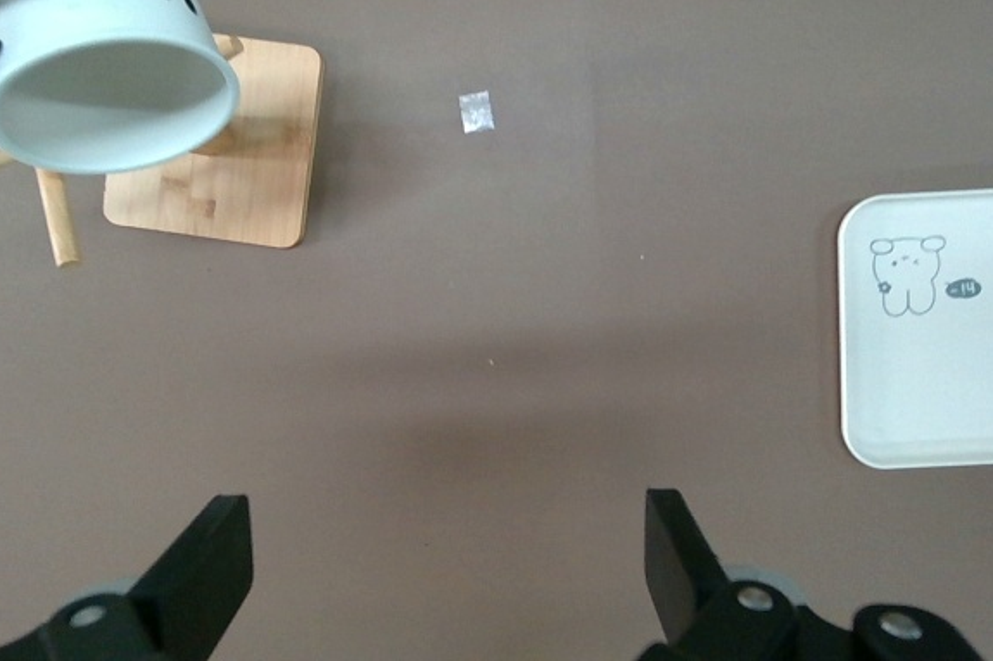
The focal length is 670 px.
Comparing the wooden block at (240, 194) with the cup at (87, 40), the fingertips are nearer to the cup.
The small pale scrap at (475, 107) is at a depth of 53 cm.
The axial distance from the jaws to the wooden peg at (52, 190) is 15 cm.
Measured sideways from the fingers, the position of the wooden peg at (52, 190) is 19 cm to the left.
